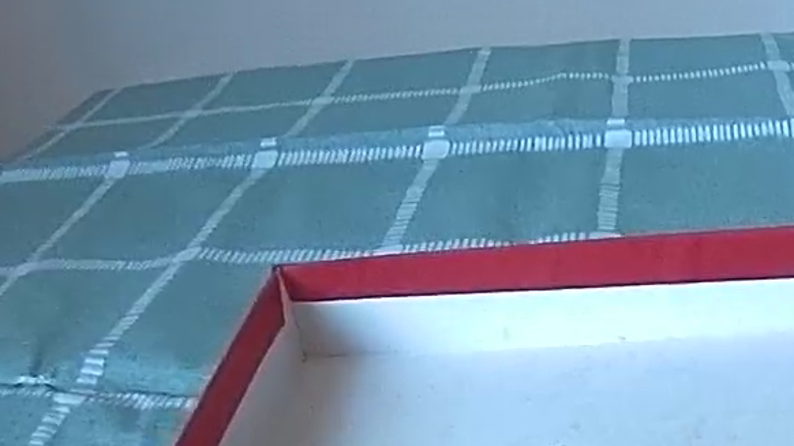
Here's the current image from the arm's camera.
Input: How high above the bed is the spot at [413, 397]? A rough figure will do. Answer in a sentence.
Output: The spot at [413, 397] is 0.00 metres above the bed.
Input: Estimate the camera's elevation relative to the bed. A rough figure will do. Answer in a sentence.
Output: The lens's height over the bed is 0.18 metres.
